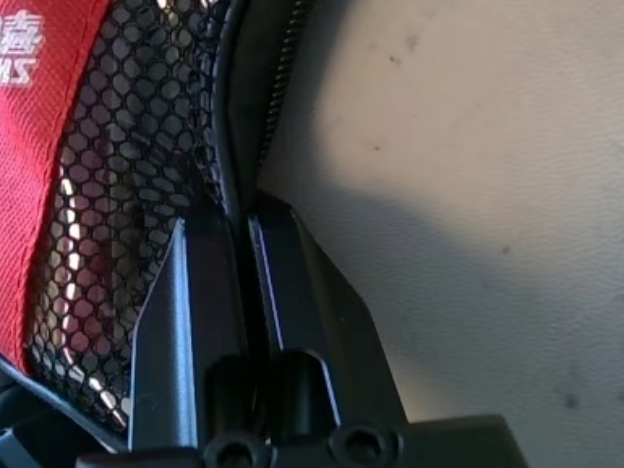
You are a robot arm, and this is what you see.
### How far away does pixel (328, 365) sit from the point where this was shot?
87 millimetres

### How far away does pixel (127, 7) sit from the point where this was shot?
124 millimetres

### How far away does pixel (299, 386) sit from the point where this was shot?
92 millimetres

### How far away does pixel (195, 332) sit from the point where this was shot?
91 millimetres

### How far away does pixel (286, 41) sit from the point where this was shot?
117 millimetres

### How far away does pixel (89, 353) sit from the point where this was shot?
141 millimetres

